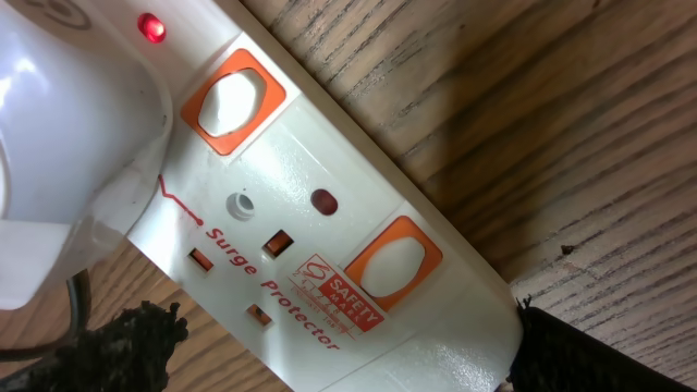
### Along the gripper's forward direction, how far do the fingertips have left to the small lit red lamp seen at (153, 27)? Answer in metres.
0.016m

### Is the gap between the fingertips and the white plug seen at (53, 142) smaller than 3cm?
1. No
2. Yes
1

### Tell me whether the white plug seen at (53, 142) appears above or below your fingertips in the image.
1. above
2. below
1

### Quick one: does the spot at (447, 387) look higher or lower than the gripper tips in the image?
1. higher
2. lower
2

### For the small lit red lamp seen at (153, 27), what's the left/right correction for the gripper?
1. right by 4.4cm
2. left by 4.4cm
2

